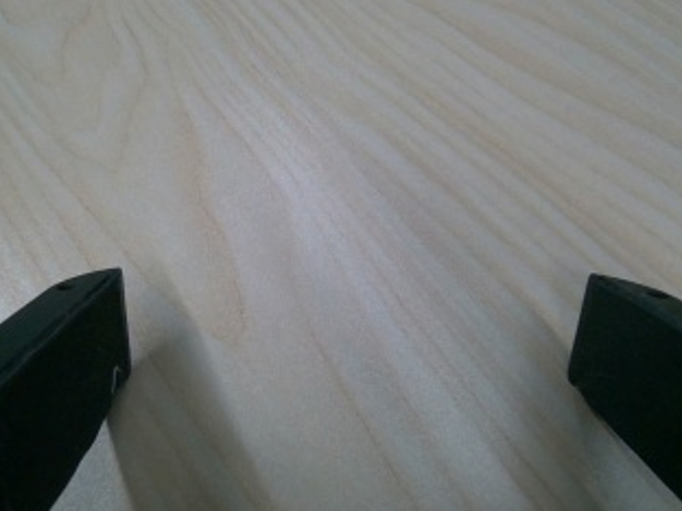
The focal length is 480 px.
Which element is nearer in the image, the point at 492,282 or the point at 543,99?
the point at 492,282

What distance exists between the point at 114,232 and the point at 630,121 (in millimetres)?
140

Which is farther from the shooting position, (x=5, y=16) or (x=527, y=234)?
(x=5, y=16)

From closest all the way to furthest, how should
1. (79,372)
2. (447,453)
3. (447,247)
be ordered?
(79,372) < (447,453) < (447,247)

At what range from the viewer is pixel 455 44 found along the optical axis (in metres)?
0.15

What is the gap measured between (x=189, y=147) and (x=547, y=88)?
0.10m

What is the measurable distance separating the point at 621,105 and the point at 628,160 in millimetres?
20

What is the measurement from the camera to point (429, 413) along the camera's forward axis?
9.7 centimetres

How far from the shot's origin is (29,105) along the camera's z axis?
0.13 metres

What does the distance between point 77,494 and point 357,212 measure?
8.3cm

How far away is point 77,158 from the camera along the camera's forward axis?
4.70 inches

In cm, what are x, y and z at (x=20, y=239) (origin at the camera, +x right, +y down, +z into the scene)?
(-7.7, -0.4, 10.8)

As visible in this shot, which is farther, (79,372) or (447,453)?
(447,453)

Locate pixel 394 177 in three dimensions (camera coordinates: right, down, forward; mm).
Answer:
(13, -20, 123)

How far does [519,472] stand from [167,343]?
2.95 inches

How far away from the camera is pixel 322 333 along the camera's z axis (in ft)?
0.34

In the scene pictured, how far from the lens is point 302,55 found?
0.462 ft

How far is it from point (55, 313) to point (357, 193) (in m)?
0.07

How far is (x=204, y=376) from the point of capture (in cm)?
9.7

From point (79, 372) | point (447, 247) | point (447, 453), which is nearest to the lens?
point (79, 372)

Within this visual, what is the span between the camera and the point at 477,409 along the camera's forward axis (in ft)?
0.32

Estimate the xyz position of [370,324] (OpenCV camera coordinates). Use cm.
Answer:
(0.6, 1.5, 10.5)

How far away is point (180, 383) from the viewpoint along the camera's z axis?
0.10m
